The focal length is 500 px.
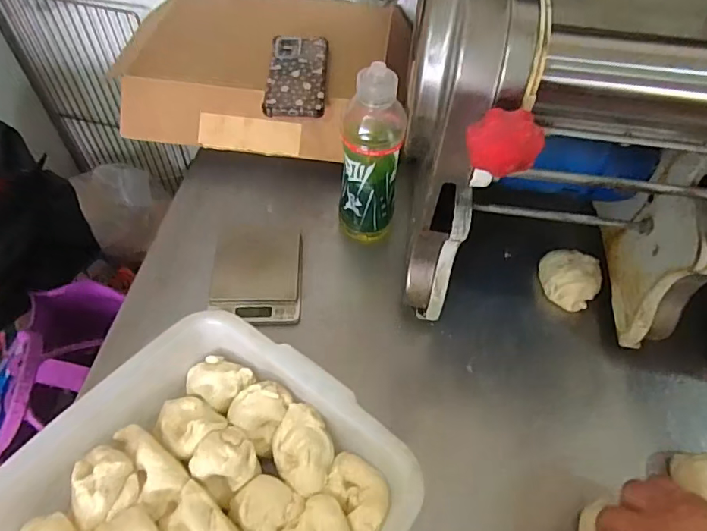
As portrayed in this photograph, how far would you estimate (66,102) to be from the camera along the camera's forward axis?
1.116m

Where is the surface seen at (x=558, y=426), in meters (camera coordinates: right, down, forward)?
(0.222, 0.175, 0.545)

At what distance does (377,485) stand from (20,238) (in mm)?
616

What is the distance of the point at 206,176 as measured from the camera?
72.6cm

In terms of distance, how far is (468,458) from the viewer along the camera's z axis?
54.1 centimetres

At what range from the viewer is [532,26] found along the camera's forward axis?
29.5 cm

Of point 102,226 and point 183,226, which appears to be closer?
point 183,226

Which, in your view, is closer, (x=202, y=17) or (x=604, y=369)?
(x=604, y=369)

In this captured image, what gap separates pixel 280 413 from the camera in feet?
1.532

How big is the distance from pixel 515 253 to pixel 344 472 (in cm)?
35.7

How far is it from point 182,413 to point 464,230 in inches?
12.05

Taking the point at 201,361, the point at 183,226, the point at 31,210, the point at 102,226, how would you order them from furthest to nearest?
the point at 102,226 → the point at 31,210 → the point at 183,226 → the point at 201,361

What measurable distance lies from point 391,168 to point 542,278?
23.1 cm

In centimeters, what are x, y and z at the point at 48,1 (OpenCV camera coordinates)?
(-56.5, -49.0, 93.2)

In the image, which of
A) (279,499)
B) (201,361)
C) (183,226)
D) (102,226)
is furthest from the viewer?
(102,226)

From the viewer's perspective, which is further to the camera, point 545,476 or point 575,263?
point 575,263

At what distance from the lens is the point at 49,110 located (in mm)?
1121

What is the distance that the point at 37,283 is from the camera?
2.471ft

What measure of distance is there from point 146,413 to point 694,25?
0.568 meters

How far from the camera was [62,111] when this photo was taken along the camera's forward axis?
44.49 inches

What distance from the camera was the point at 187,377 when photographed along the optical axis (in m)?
0.497

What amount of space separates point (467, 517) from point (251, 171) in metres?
0.525

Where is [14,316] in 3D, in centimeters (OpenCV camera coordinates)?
(-48.2, 7.3, 71.6)
